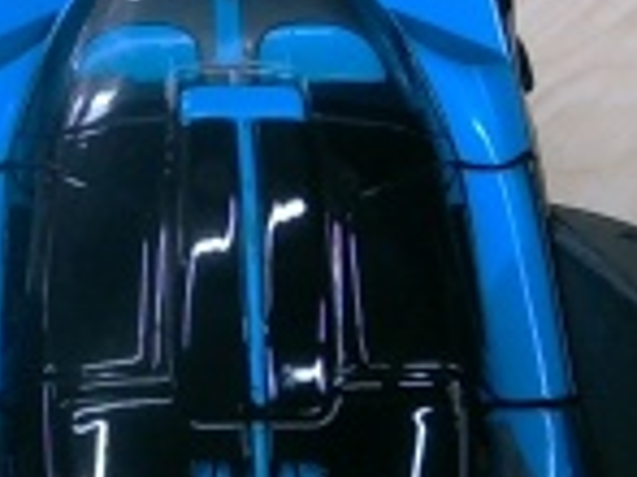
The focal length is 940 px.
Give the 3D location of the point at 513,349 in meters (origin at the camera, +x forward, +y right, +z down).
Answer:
(0.084, 0.016, 0.009)

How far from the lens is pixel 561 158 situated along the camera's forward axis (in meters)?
0.22

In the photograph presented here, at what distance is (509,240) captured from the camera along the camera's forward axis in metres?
0.09

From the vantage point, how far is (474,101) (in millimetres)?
93

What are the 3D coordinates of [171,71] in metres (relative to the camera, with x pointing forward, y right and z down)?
(0.085, -0.014, -0.015)

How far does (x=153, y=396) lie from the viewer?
7.3 centimetres

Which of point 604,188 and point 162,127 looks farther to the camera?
point 604,188

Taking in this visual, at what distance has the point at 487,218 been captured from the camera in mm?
88

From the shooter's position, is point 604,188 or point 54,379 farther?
point 604,188

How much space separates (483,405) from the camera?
0.264ft

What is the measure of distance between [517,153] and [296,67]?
0.072 ft

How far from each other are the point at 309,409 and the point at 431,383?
0.01 metres

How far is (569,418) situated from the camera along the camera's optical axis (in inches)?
3.26

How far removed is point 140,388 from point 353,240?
22 mm

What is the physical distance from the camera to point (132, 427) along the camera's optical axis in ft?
0.24

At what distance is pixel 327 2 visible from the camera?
0.09 m

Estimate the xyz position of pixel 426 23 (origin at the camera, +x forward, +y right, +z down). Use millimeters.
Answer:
(96, 10, -21)

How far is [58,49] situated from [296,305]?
0.04 m

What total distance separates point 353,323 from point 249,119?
0.02 meters

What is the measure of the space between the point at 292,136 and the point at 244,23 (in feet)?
0.05
